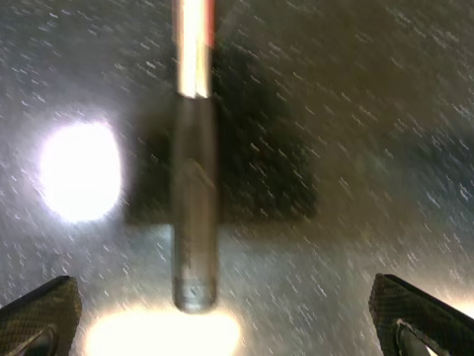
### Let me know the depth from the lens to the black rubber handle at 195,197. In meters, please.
0.107

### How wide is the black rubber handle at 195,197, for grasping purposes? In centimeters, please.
1.5

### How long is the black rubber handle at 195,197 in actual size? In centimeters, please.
7.1

